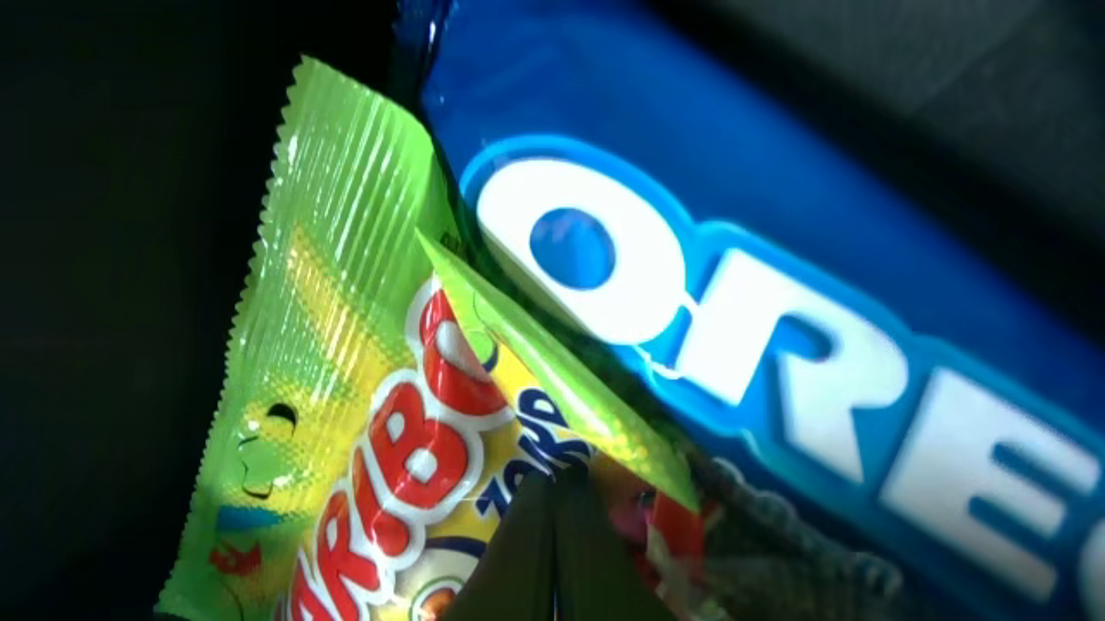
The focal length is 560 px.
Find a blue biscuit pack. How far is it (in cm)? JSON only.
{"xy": [872, 378], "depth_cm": 6.8}
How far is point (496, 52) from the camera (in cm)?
8.0
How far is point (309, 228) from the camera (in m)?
0.098
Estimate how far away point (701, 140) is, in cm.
7.3
